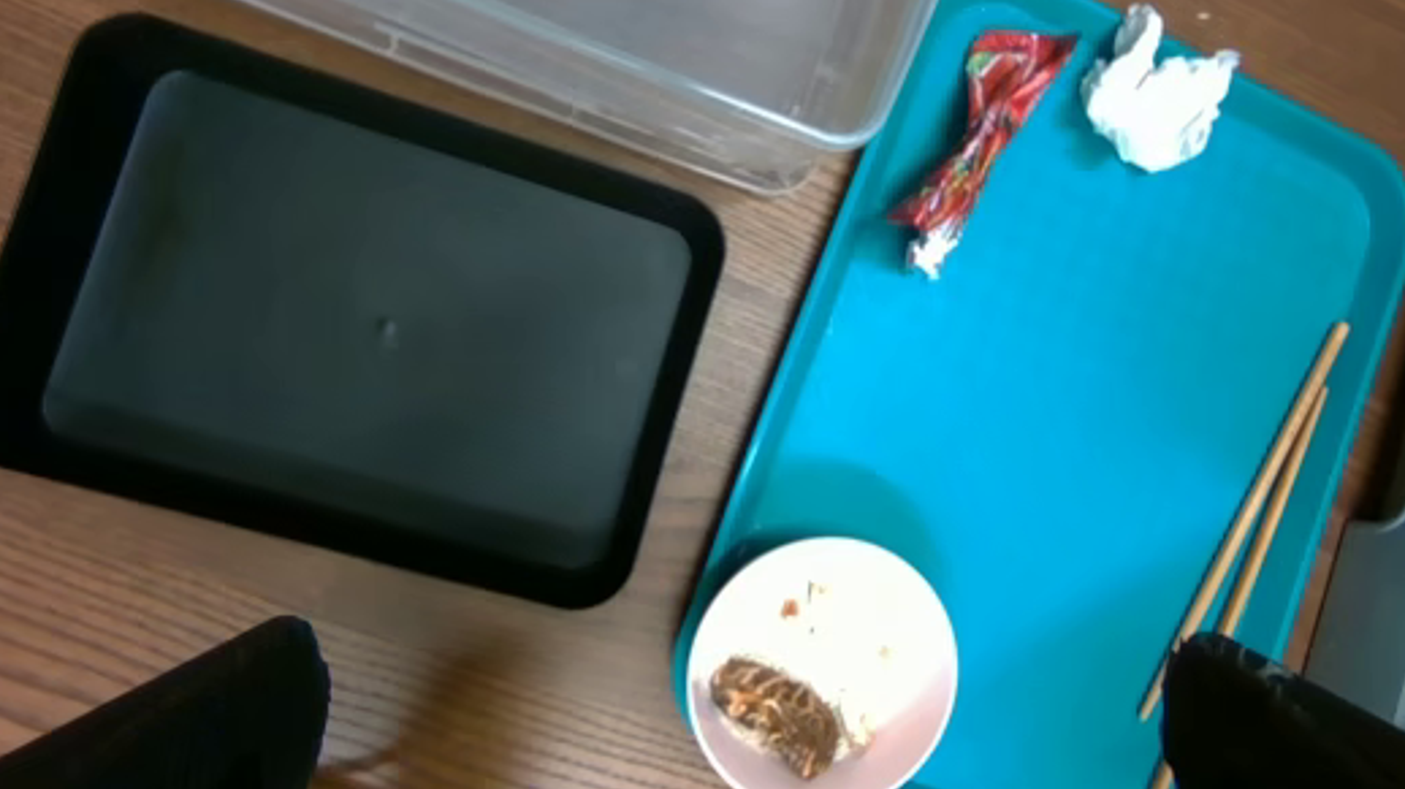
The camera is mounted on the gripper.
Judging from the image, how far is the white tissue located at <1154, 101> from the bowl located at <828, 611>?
0.292 m
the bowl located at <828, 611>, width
0.124 m
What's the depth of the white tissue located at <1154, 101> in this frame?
0.428 m
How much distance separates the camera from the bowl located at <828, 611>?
0.412 m
